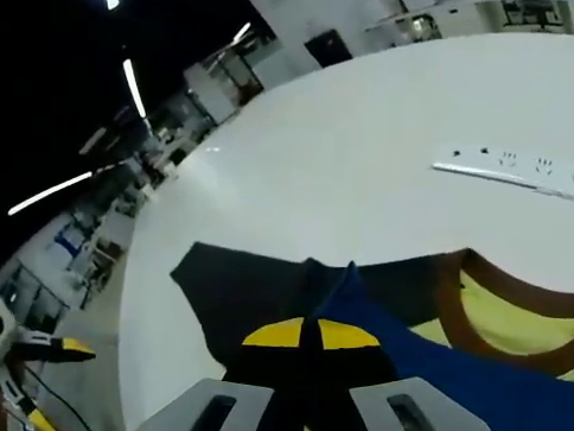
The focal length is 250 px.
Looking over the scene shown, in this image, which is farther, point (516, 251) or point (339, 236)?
point (339, 236)

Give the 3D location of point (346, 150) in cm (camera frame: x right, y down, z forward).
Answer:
(9.2, -10.2, 37.5)

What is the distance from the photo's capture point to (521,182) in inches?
5.96

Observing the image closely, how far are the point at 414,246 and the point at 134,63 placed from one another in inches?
193.44

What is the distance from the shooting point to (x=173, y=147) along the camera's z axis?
486.8 centimetres

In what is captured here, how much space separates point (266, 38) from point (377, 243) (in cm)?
367.5

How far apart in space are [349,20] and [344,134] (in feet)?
8.469

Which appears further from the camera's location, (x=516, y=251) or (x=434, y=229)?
(x=434, y=229)

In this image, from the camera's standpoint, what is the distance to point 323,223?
290mm

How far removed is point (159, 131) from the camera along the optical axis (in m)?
4.638

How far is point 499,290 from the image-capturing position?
11.7cm

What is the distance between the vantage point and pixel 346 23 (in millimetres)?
2046

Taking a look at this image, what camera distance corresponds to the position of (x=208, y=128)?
197.09 inches

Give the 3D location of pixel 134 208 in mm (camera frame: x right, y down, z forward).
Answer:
(-3524, -143, 5028)

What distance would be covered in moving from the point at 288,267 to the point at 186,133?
5.392 metres

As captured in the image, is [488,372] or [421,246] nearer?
[488,372]

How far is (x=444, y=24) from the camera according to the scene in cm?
123.3

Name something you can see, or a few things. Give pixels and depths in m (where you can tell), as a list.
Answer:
- blue sleeve [506, 388]
- white power strip [553, 177]
- brown collar [458, 304]: 0.133 m
